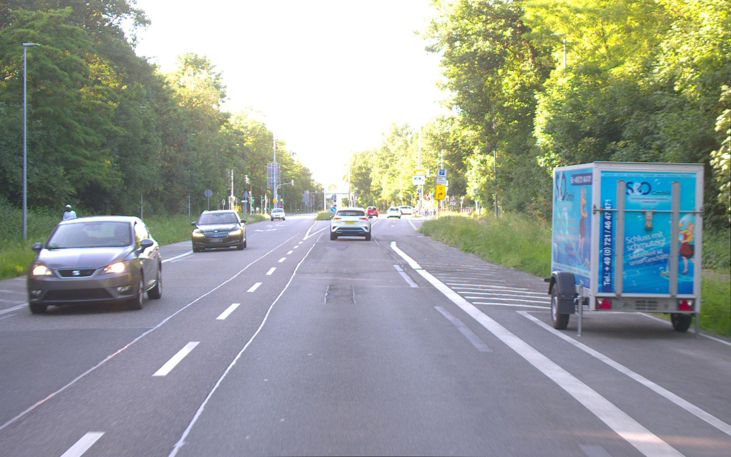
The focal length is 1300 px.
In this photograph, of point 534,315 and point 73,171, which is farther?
point 73,171

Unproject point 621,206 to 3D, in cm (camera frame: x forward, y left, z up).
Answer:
(1547, -306, 20)

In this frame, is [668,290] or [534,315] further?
[534,315]

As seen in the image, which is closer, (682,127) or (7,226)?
(682,127)

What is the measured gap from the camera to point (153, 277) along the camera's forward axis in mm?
19912

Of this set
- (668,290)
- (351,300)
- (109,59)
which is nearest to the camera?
(668,290)

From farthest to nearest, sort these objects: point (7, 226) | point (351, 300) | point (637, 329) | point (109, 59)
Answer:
point (109, 59) → point (7, 226) → point (351, 300) → point (637, 329)

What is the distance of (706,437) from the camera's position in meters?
8.86

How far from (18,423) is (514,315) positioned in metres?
10.7

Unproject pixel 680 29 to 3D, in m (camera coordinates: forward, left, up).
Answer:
(39.82, -9.71, 5.89)

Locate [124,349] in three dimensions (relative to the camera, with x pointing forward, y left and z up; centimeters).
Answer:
(1396, 255, -134)

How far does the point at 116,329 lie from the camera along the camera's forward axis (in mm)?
16401

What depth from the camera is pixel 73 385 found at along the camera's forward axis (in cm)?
1128

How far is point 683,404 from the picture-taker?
1037 centimetres

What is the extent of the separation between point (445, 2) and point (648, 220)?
57.3 meters

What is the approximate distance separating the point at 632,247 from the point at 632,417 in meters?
5.96

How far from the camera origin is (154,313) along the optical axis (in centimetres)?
1884

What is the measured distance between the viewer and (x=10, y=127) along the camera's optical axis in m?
61.3

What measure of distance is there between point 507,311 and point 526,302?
2.00 meters

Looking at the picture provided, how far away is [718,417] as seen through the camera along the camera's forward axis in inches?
383

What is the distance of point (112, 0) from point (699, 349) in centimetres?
6895

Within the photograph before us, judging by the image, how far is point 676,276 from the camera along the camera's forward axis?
50.9ft

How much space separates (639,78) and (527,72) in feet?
112
